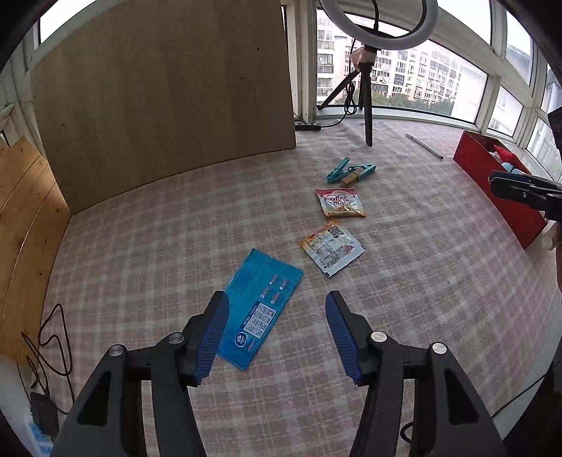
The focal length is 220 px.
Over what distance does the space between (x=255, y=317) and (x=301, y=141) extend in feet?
1.163

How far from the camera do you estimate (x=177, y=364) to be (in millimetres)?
63

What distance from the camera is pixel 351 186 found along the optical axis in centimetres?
32.2

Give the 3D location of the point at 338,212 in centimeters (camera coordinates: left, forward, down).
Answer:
(-8.2, 28.2, -3.6)

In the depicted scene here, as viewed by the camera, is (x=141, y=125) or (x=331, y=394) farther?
(x=141, y=125)

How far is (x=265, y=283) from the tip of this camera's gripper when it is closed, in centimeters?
10.2

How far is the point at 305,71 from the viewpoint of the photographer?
1.198ft

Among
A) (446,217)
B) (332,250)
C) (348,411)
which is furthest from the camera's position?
(446,217)

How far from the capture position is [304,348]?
188mm

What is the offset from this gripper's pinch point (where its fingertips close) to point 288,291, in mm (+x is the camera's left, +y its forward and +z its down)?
(-12, 93, 21)

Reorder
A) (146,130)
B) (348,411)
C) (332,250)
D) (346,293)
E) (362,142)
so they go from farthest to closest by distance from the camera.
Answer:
(362,142), (146,130), (332,250), (346,293), (348,411)

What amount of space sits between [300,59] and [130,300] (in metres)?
0.539

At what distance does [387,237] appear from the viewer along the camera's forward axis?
26.1cm

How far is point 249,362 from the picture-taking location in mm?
182

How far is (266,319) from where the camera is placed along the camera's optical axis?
0.207 metres

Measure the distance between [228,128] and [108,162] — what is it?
25.4 centimetres

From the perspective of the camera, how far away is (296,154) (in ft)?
1.263

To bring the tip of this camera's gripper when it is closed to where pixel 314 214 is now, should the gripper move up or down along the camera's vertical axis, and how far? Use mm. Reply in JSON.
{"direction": "up", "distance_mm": 68}

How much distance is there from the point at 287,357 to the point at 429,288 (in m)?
0.185

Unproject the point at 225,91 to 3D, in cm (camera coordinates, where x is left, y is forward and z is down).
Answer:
(8.9, 29.9, -25.1)

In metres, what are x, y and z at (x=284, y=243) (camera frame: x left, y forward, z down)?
(-0.009, 0.264, 0.006)

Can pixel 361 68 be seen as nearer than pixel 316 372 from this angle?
No

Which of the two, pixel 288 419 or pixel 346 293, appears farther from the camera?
pixel 346 293

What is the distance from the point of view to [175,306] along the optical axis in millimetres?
219

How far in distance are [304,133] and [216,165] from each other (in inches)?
8.21

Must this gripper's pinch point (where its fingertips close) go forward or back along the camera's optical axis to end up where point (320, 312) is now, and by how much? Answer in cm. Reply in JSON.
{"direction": "forward", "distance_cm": 8.0}

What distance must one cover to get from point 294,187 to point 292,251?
0.381ft
